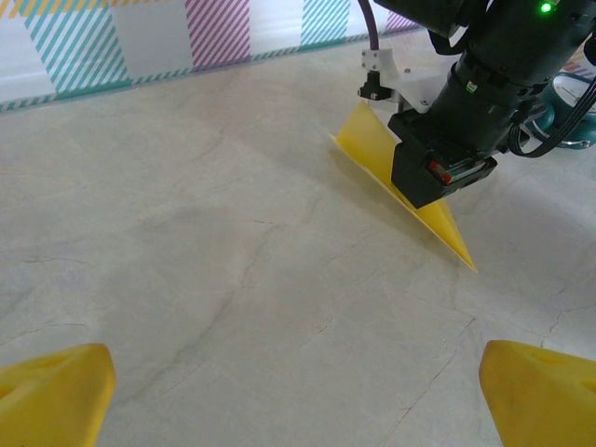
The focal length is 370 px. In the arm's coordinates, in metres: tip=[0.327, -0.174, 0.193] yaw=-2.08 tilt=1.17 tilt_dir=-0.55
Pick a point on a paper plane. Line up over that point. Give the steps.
Paper plane: at (372, 149)
Spot straight below the gripper: below the picture
Gap right in the picture ≈ 0.096 m
Gap up in the picture ≈ 0.270 m
Picture right, in the arm's axes = (cos(yaw), sin(yaw)) = (cos(-2.08), sin(-2.08)) = (-0.487, -0.873)
Picture up, in the arm's axes = (-sin(yaw), cos(yaw)) = (0.873, -0.487)
Move = gap right × picture right + gap up × picture up = 0.096 × (-0.487, -0.873) + 0.270 × (0.873, -0.487) = (0.189, -0.215) m
Goal = tip + move = (0.327, -0.174) + (0.189, -0.215) = (0.516, -0.389) m
Length of the move = √(0.189² + (-0.215)²) = 0.286 m
Lined up already (within 0.02 m)? 0.286 ≥ 0.02, so no
